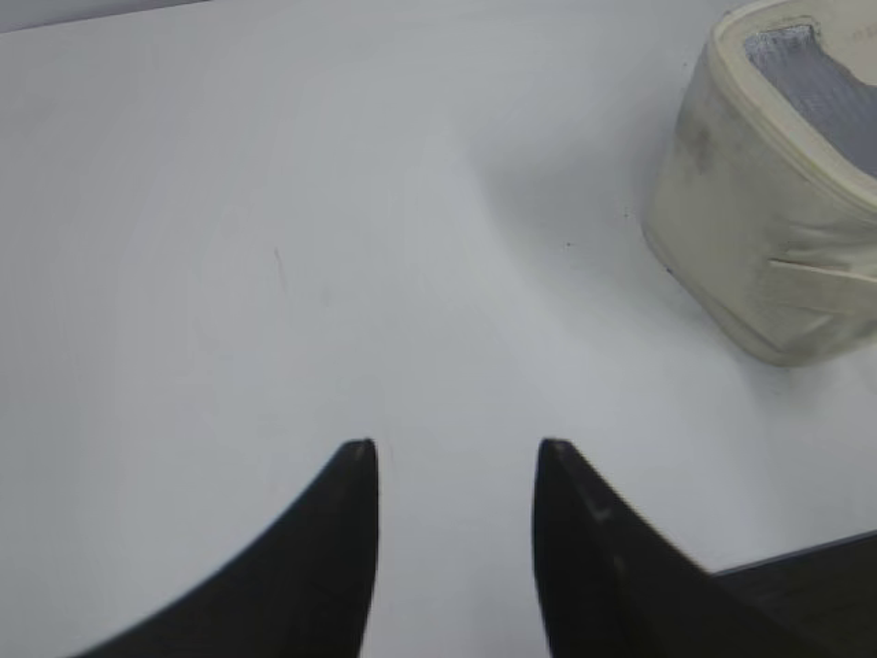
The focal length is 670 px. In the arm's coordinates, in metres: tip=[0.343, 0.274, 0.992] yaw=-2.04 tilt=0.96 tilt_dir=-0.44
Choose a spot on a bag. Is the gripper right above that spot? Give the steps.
Bag: pixel (768, 206)
Going straight down, the gripper lands: below the picture
Offset right in the picture ~ 0.147 m
Offset up in the picture ~ 0.185 m
Picture right, in the arm's axes = (cos(yaw), sin(yaw)) = (cos(-2.04), sin(-2.04)) = (-0.452, -0.892)
Picture up, in the arm's axes = (-sin(yaw), cos(yaw)) = (0.892, -0.452)
Move = offset right * picture right + offset up * picture up = 0.147 * (-0.452, -0.892) + 0.185 * (0.892, -0.452) = (0.099, -0.215) m
Target = tip + move = (0.343, 0.274) + (0.099, -0.215) = (0.442, 0.059) m
Distance to move = sqrt(0.099**2 + (-0.215)**2) = 0.237 m
Lined up (within 0.02 m)? 0.237 >= 0.02, so no
